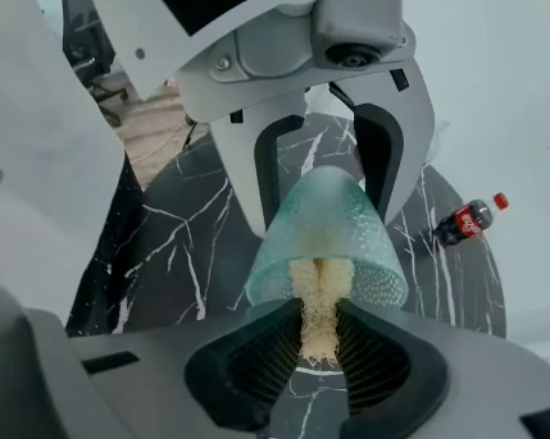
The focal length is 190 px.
(1) Under 0.1 meters from the camera, the spot at pixel (450, 261)?
Solution: no
(2) how far is it the yellowish sponge seen at (319, 309) to the spot at pixel (399, 135)
(in m)
Solution: 0.107 meters
(3) The spot at pixel (185, 173) further away than the yellowish sponge seen at (319, 309)?
Solution: yes
(4) Estimate how far from the lens the spot at pixel (399, 135) is. (in m)
Solution: 0.092 meters
(5) Looking at this photo, what's the depth of the spot at pixel (310, 163) (m)?
Solution: 0.354 meters
